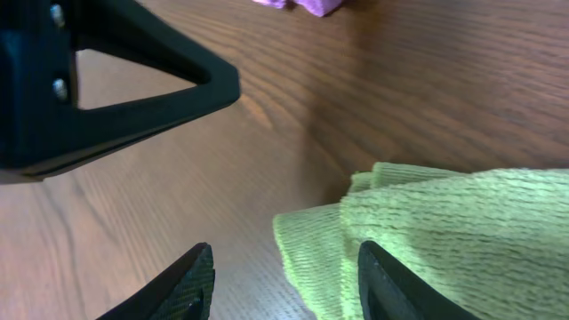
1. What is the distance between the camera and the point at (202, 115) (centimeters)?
11.0 centimeters.
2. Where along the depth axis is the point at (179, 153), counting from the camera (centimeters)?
29.3 centimeters.
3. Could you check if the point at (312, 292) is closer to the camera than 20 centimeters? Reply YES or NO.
YES.
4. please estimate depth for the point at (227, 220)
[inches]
9.2 inches.
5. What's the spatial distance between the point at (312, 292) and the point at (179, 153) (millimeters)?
201 millimeters.
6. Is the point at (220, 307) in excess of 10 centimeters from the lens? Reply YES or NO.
YES.
